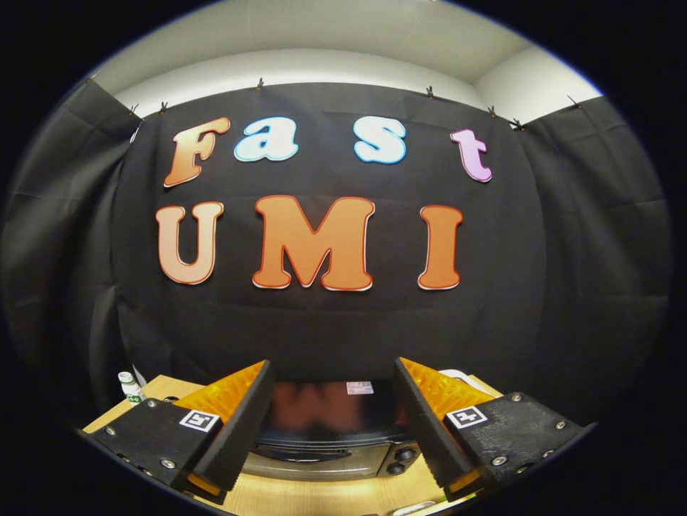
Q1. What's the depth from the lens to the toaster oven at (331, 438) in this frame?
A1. The toaster oven at (331, 438) lies at roughly 213 mm from the camera.

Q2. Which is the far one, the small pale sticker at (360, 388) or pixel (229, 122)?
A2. Out of the small pale sticker at (360, 388) and pixel (229, 122), the one further from the camera is pixel (229, 122).

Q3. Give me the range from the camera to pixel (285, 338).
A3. From where the picture was taken, pixel (285, 338) is about 623 mm away.

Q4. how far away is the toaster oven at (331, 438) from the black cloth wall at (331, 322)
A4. The distance separating the black cloth wall at (331, 322) and the toaster oven at (331, 438) is roughly 426 mm.

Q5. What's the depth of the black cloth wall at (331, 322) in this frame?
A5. The image puts the black cloth wall at (331, 322) at a depth of 635 mm.

